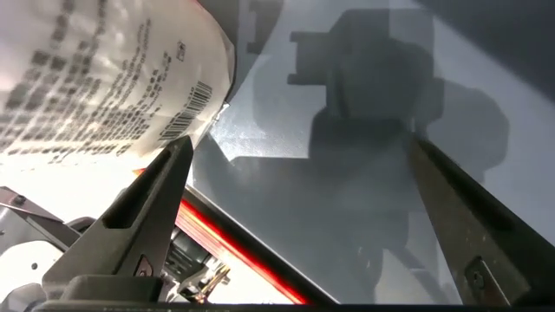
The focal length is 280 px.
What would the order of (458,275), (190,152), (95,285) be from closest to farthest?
1. (95,285)
2. (458,275)
3. (190,152)

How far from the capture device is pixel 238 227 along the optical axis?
0.14 metres

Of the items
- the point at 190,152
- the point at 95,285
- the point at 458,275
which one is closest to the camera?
the point at 95,285

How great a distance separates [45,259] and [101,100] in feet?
1.00

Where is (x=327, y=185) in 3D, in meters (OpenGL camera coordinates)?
(0.024, -0.014, -0.141)

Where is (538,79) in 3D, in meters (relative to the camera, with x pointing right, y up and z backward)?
(0.119, 0.036, -0.133)

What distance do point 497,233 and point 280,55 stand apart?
0.371ft

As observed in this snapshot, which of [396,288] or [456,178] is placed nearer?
[456,178]

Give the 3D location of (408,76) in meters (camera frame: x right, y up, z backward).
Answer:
(0.062, 0.038, -0.138)

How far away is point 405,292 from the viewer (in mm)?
138

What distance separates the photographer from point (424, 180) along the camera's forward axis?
11.4 cm

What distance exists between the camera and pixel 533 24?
0.436 ft

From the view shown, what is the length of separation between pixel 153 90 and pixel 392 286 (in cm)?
13.6

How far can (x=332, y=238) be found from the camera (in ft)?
0.46

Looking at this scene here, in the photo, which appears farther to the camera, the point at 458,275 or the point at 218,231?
the point at 218,231

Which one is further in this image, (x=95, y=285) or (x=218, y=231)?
(x=218, y=231)

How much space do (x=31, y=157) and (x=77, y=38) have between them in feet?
0.11

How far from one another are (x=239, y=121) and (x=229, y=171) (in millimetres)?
26

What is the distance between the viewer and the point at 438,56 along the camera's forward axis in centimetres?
13.7

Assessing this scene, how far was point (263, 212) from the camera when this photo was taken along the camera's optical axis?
0.472ft

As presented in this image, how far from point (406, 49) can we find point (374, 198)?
0.07 metres

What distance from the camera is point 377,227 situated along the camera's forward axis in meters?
0.14

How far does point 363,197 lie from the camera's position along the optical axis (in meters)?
0.14
